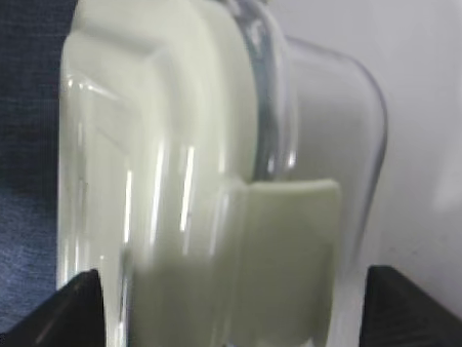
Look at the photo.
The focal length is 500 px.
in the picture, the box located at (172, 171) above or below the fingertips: above
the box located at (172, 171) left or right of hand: left
